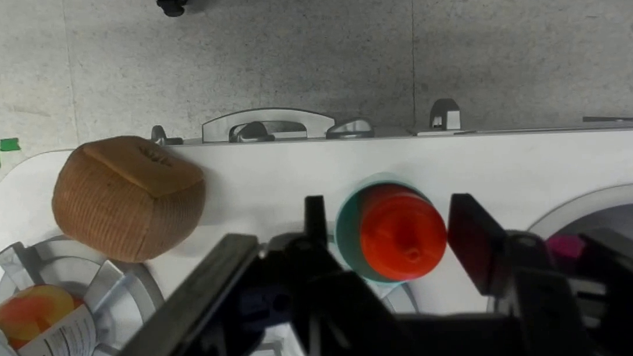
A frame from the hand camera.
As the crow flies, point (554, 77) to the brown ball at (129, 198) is 664 millimeters.
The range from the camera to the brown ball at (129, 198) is 215 millimeters.
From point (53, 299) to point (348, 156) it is 205 millimeters.
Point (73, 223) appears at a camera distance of 226 millimeters.
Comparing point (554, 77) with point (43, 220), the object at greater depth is point (554, 77).
